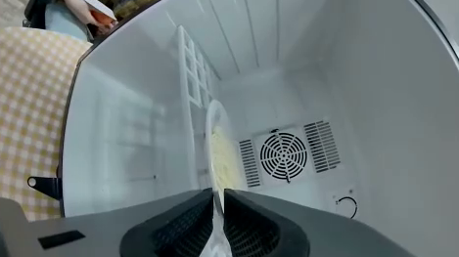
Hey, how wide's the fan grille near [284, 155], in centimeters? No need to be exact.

approximately 8 centimeters

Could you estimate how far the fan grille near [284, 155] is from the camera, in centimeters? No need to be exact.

approximately 24 centimeters

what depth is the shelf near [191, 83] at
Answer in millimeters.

approximately 151 millimeters

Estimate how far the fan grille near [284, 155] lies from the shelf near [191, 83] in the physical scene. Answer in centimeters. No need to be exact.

approximately 20 centimeters

